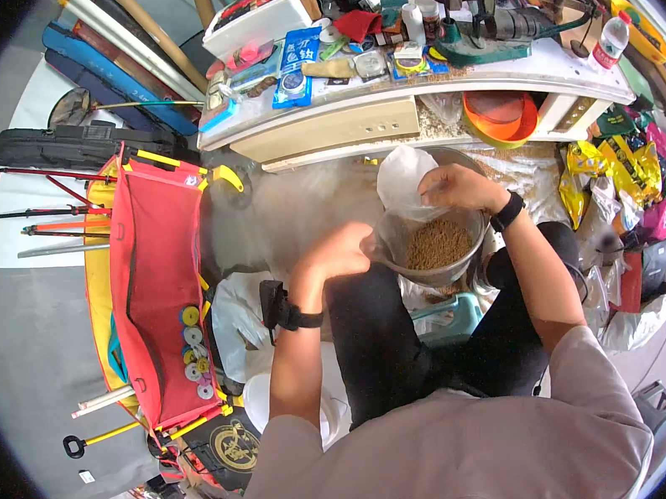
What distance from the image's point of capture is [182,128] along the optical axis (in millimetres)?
1079

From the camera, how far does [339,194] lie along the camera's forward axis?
948mm

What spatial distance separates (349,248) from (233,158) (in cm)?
108.3

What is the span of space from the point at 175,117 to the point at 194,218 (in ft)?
2.383

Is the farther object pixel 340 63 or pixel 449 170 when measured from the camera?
pixel 340 63

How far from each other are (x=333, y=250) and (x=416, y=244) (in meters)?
0.167

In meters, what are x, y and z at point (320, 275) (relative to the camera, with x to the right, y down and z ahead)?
(-0.017, 0.034, 0.336)

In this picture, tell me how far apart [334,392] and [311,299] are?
45.5cm

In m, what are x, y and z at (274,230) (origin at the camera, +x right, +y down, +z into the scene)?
(-0.246, -0.077, 1.050)

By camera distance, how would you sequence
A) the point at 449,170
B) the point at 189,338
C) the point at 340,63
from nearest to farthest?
the point at 449,170
the point at 340,63
the point at 189,338

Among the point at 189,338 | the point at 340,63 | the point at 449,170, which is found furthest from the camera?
the point at 189,338

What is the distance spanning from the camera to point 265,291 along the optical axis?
14.25 inches

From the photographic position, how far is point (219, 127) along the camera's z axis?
626 mm

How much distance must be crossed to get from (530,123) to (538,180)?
224 millimetres

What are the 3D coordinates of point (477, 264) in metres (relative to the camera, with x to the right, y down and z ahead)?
(0.455, 0.050, 0.721)

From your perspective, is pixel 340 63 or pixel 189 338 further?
pixel 189 338

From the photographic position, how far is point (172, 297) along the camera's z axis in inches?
26.90

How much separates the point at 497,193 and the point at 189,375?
38.16 inches

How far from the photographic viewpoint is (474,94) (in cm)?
56.5

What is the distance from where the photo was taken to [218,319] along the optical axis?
939 millimetres

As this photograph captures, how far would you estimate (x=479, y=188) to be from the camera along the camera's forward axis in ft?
0.970

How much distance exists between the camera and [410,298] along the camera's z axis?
32.88 inches
